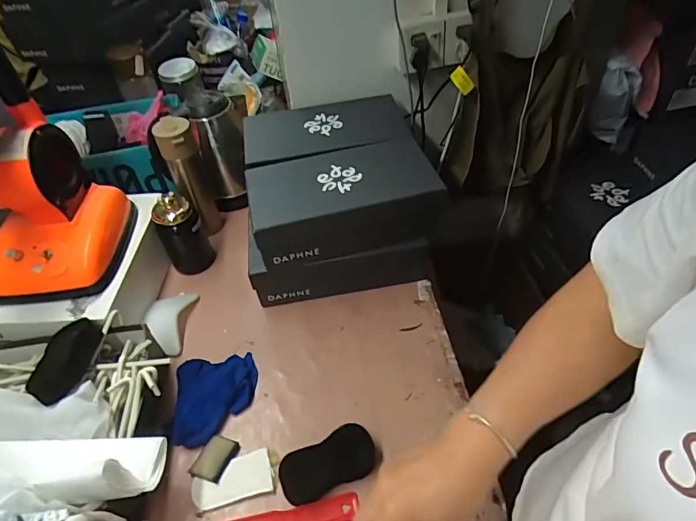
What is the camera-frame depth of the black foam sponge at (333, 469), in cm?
59.1
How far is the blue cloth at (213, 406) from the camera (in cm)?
66.8
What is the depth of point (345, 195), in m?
0.702
